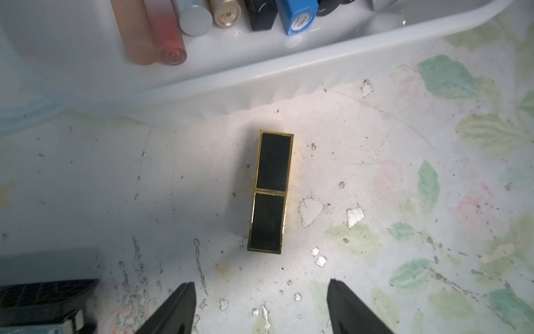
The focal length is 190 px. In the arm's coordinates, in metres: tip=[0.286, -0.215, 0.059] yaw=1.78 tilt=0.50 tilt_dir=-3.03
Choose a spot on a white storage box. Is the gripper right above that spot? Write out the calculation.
White storage box: pixel (243, 68)
Where the gripper would land: (257, 250)
Offset right in the picture ≈ -0.009 m
Offset up in the picture ≈ 0.094 m
Picture right, in the arm's axes = (cos(yaw), sin(yaw)) = (cos(1.78), sin(1.78)) = (-0.208, 0.978)
Picture up, in the arm's axes = (-sin(yaw), cos(yaw)) = (-0.978, -0.208)
Move = offset right * picture right + offset up * picture up = -0.009 * (-0.208, 0.978) + 0.094 * (-0.978, -0.208) = (-0.090, -0.028) m
New position = tip + move = (0.286, -0.215) + (-0.090, -0.028) = (0.196, -0.243) m
Distance to move = sqrt((-0.090)^2 + (-0.028)^2) = 0.094 m
Lined up (within 0.02 m)? 0.094 >= 0.02, so no
